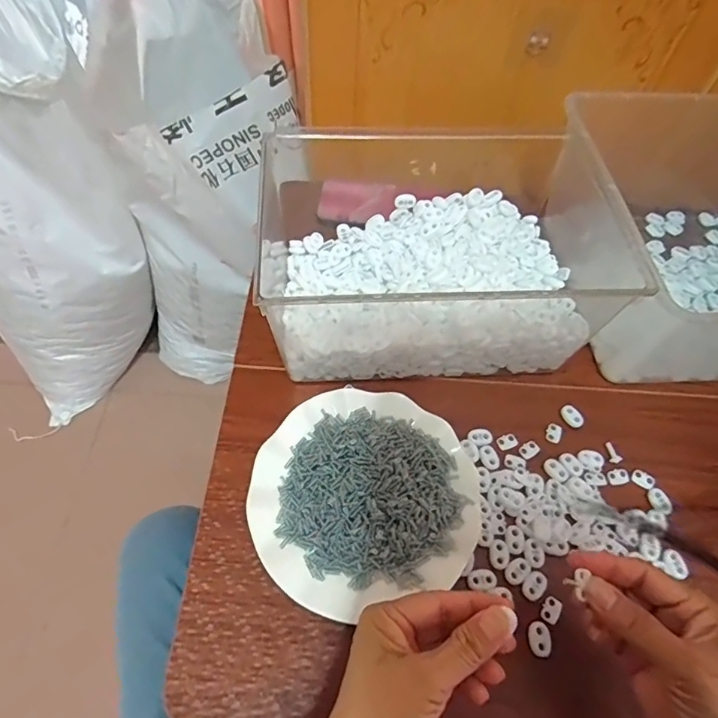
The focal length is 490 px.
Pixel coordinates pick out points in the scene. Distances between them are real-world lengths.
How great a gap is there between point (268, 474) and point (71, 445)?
101.9cm

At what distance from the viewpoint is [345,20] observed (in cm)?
50.3

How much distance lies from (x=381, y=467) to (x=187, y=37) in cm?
75.9

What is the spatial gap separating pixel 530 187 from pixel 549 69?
0.139 metres

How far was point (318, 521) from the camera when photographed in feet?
1.278

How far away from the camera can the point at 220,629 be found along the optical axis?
0.364 meters

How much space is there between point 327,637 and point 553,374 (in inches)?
12.51

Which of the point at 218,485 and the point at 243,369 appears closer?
the point at 218,485

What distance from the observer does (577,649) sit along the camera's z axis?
365 mm

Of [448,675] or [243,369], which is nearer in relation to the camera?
[448,675]

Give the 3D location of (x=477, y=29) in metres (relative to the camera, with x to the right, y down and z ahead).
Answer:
(0.123, -0.342, 0.508)

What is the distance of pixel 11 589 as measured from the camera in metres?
1.159

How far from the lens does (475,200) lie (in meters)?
0.504

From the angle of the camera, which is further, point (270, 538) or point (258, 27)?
point (258, 27)

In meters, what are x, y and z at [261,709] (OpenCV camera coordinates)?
(-0.067, 0.243, 0.339)

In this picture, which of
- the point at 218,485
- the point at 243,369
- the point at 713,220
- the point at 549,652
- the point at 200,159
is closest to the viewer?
the point at 549,652

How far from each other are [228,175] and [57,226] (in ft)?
0.913

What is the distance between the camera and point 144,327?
979 mm

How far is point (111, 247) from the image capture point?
0.808 meters

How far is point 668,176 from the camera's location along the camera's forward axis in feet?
2.100

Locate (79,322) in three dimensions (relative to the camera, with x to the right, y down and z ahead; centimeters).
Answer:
(-49.8, -6.5, 87.1)

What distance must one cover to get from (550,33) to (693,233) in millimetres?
300

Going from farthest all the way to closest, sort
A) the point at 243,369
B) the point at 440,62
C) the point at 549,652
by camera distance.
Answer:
the point at 440,62 > the point at 243,369 > the point at 549,652
